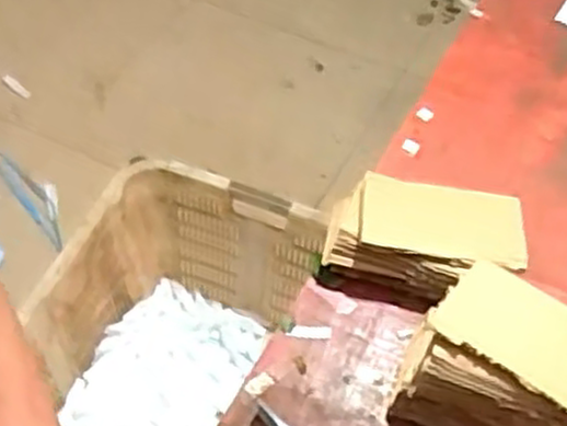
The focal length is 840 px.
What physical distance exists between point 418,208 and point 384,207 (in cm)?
3.0

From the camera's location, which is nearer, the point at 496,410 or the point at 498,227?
the point at 496,410

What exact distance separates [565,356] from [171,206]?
95.1 cm

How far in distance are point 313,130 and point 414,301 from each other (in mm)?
1303

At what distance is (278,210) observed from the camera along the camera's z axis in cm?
135.3

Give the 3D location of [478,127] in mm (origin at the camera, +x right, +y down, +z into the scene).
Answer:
(193, -84, 846)

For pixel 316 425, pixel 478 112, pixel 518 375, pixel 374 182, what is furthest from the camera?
pixel 478 112

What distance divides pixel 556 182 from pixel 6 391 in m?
0.584

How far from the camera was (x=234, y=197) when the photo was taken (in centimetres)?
137.5

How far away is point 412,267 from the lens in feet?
2.316

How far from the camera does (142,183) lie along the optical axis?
1.381 meters

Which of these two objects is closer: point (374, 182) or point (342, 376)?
point (342, 376)

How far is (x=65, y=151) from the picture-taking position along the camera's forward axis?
191.9 centimetres

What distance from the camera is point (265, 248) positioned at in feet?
4.780

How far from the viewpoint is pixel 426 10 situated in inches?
81.40

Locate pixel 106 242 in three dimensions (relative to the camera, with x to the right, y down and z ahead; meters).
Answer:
(-0.288, 0.049, 1.365)

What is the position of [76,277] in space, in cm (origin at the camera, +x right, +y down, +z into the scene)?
(-32.8, 10.3, 132.0)

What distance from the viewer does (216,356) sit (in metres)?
1.526

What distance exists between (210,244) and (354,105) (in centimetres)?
62.8

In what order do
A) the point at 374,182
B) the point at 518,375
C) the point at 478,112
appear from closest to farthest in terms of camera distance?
the point at 518,375, the point at 374,182, the point at 478,112

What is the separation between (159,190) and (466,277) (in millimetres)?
819

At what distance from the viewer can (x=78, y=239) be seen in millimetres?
1314

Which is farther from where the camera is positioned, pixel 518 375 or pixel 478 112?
pixel 478 112
